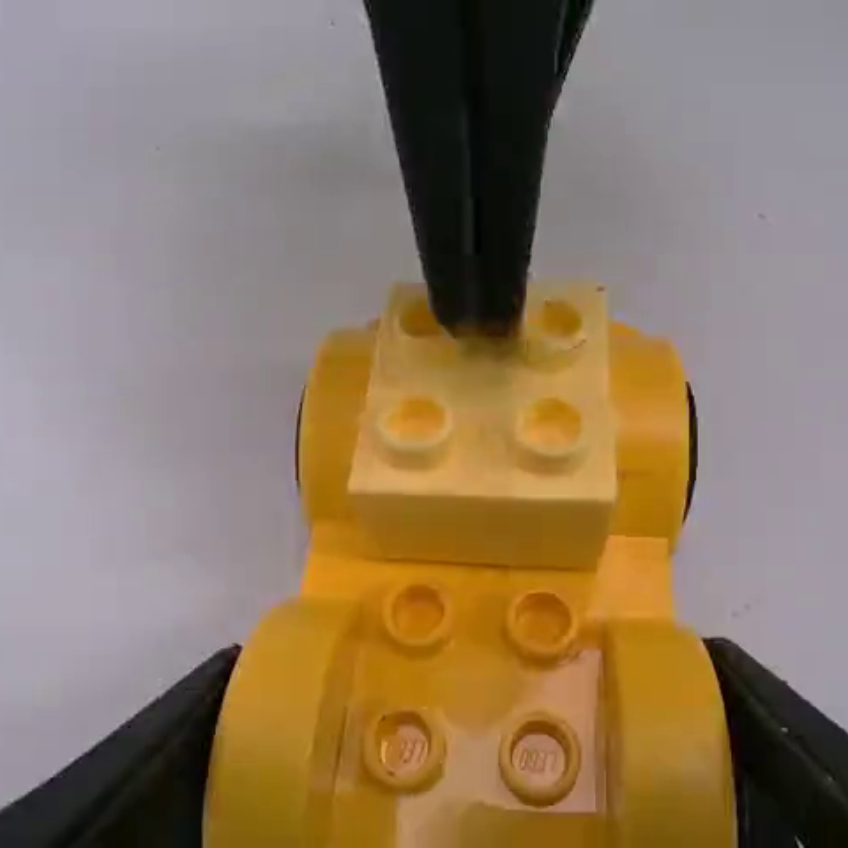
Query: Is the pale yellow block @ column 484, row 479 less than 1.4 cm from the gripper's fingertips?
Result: no
